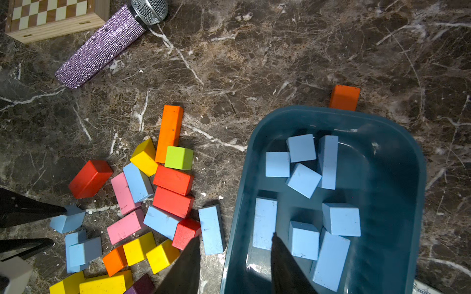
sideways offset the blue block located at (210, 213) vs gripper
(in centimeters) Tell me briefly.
Maybe 3.5 cm left.

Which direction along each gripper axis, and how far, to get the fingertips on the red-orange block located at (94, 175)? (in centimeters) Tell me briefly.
Shift 23.1 cm left, 6.6 cm down and 16.2 cm forward.

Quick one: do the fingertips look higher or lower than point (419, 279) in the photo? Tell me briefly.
The fingertips are higher in the photo.

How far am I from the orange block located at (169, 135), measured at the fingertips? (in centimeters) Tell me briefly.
Looks like 21.3 cm.

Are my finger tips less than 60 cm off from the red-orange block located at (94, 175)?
yes

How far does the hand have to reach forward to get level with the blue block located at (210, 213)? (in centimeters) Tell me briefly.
The blue block located at (210, 213) is 11.4 cm ahead.

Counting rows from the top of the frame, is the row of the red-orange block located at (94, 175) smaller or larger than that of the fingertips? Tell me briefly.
The row number is smaller for the red-orange block located at (94, 175).

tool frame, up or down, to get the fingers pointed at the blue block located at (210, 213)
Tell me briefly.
It's down in the gripper's frame.

